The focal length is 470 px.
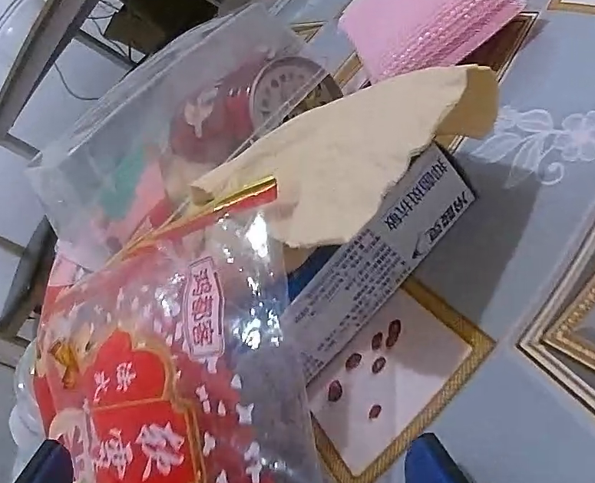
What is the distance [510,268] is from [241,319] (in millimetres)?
89

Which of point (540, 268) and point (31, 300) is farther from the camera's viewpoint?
point (31, 300)

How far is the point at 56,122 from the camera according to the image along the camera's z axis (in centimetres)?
152.2

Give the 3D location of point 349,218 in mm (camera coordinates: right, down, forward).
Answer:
(13, -6, 115)

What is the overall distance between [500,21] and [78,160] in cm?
20.0

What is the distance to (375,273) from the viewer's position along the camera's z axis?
0.167m

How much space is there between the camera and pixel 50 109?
150.5 centimetres

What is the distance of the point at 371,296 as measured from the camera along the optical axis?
0.172m

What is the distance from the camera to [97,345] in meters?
0.153

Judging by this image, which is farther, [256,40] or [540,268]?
[256,40]

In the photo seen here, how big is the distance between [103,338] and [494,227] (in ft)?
0.467

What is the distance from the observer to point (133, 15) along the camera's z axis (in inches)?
61.72

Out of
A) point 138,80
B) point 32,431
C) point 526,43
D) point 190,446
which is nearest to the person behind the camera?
point 190,446

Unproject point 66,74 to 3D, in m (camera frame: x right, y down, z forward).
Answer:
(-0.810, -0.647, 1.515)

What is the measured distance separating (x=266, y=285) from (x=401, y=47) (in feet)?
0.465

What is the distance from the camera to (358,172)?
0.407 ft

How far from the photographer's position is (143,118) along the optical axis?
0.688 feet

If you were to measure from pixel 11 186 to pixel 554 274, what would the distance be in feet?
6.249

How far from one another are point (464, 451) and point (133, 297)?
0.381 ft

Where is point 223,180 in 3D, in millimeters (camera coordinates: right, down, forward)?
(-24, -21, 155)

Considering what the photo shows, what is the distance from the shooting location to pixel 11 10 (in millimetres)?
986

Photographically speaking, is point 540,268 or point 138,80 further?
point 138,80

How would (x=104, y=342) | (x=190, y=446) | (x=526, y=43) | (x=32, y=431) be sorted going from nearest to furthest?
1. (x=190, y=446)
2. (x=104, y=342)
3. (x=526, y=43)
4. (x=32, y=431)
